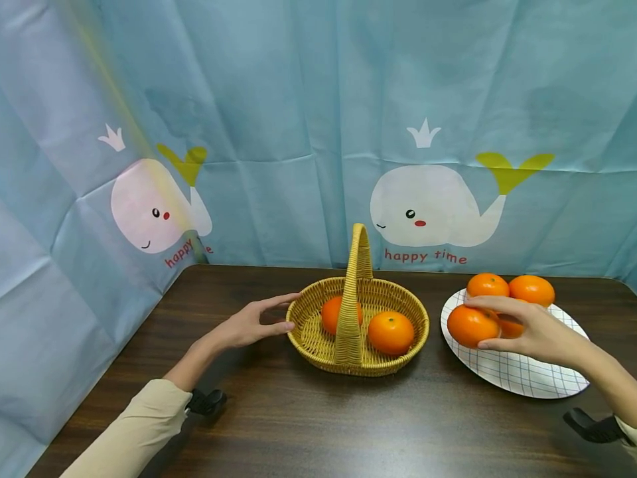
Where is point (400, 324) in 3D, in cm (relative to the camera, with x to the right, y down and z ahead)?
(13.5, 15.6, 49.7)

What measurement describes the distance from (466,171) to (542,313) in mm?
278

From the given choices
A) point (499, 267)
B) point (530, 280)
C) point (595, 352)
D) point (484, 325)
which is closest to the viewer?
point (595, 352)

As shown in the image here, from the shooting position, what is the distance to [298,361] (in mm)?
550

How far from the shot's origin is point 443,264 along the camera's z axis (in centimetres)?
68.8

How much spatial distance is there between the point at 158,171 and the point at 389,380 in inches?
24.80

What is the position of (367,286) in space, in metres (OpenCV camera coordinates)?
(0.097, 0.104, 0.599)

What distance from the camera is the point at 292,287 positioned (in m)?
0.738

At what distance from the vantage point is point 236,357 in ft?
1.861

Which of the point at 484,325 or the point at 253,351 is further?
the point at 253,351

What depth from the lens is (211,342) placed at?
17.81 inches

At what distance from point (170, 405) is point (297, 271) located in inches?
17.44

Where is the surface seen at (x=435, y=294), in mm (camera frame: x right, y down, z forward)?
(255, 135, 653)

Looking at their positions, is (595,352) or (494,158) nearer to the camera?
(595,352)

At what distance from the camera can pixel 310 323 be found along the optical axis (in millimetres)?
604

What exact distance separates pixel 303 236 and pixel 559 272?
1.899ft

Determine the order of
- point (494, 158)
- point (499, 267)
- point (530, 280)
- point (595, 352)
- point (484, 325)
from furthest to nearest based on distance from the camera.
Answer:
1. point (499, 267)
2. point (530, 280)
3. point (494, 158)
4. point (484, 325)
5. point (595, 352)

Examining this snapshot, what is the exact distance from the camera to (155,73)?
497 millimetres

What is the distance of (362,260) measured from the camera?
0.570 meters

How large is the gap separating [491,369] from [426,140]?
1.432 ft

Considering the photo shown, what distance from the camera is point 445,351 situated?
53.4cm

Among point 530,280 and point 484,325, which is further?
point 530,280

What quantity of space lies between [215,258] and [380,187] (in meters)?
0.444
